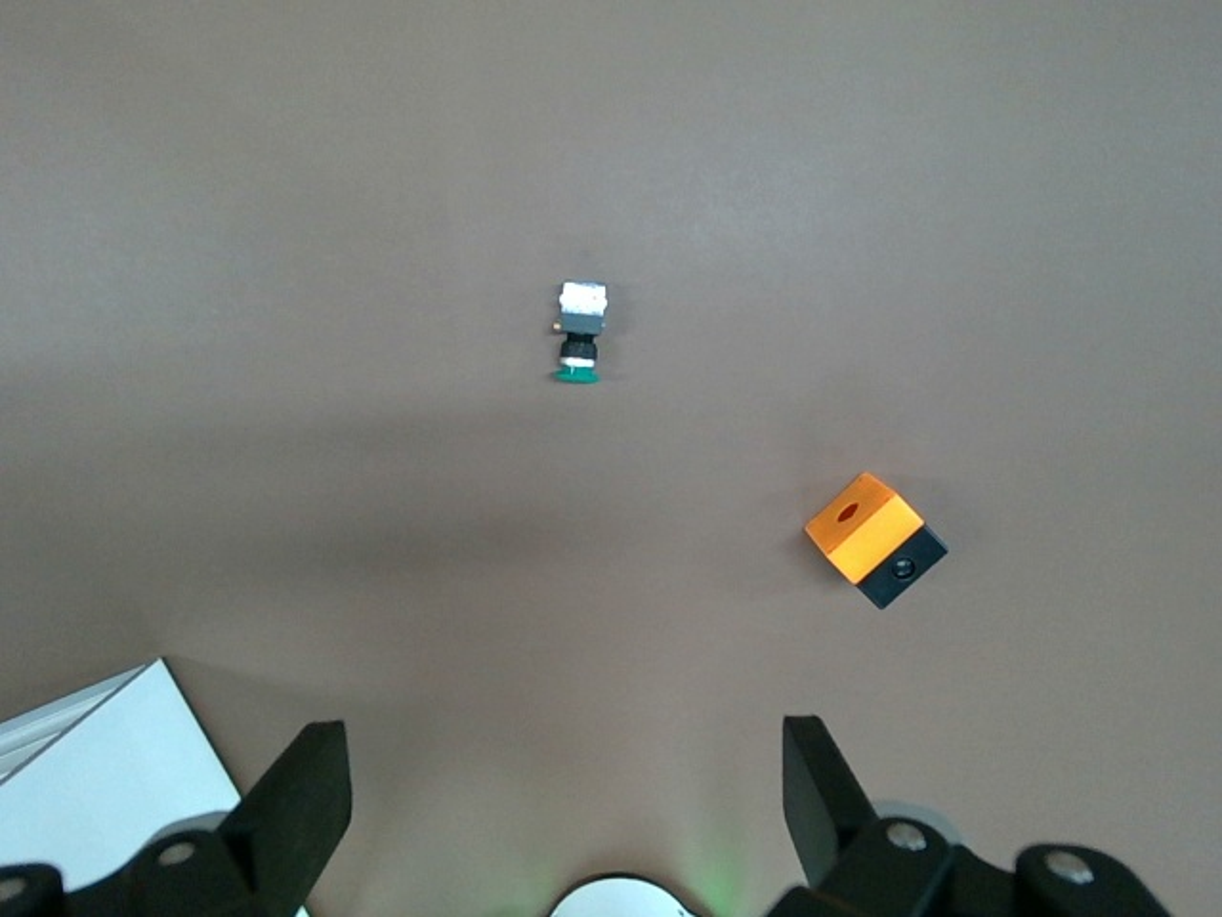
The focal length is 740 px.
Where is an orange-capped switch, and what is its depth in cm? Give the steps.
Location: (875, 539)
Edge pixels: (837, 498), (914, 581)
Size in pixels = sqrt((914 - 837)^2 + (581 - 498)^2) = 113 px
Real size ≈ 8.9 cm
Distance from the camera = focal length * real size / size in pixels = 740 * 8.9 / 113 = 58.3 cm
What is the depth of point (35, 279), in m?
0.594
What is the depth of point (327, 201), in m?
0.581
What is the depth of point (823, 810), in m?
0.117
